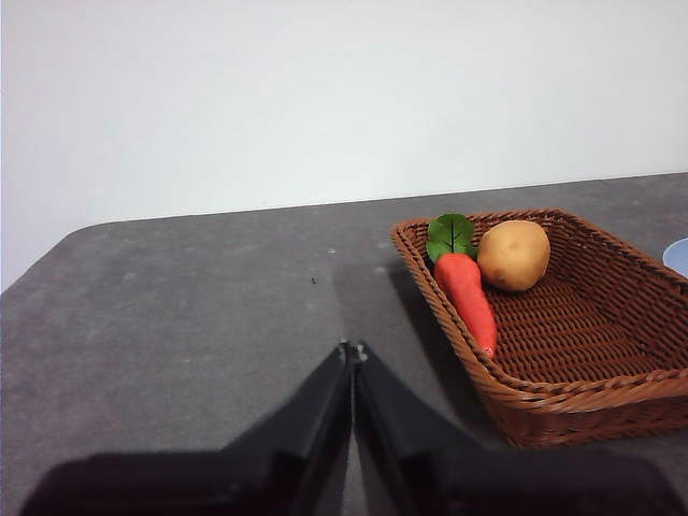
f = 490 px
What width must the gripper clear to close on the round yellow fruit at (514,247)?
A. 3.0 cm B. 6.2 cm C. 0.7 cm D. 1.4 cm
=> B
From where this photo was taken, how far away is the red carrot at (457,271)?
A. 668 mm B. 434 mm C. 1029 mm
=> B
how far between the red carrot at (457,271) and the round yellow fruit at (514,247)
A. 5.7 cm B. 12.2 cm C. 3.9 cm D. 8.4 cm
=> A
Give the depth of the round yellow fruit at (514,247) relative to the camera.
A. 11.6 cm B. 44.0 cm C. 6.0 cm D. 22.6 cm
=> B
